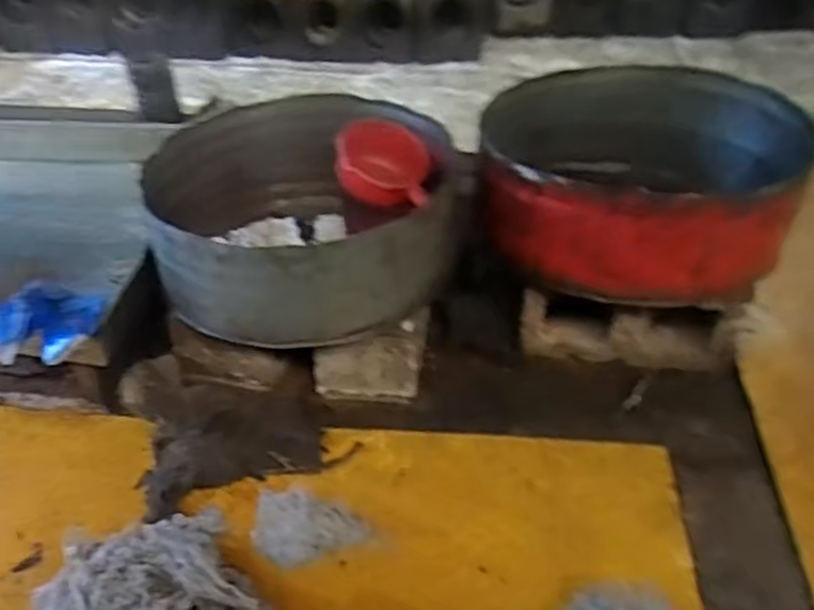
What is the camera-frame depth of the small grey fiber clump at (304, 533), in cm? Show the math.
Edges: (250, 535), (372, 531)
Physical span parallel to the image plane ≈ 18.2 cm
Apparent span = sqrt((372 - 250)^2 + (535 - 531)^2) = 122 px
Focal length ≈ 760 px
Distance = focal length * physical span / apparent span = 760 * 18.2 / 122 = 113.4 cm
